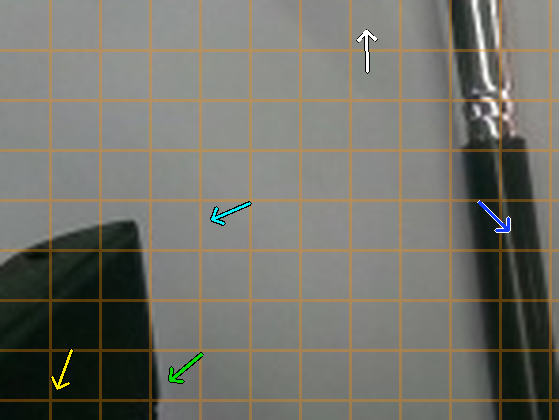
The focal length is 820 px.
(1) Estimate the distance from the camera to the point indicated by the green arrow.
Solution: 16 cm, roughly.
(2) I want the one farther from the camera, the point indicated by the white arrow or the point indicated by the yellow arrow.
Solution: That's the point indicated by the white arrow.
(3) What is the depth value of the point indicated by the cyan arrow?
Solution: It's roughly 16 cm from the lens.
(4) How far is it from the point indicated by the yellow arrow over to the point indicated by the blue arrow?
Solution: About 8 cm apart.
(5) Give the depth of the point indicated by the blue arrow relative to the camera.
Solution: I'd estimate 14 cm.
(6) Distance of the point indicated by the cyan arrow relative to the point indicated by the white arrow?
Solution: approx 5 cm
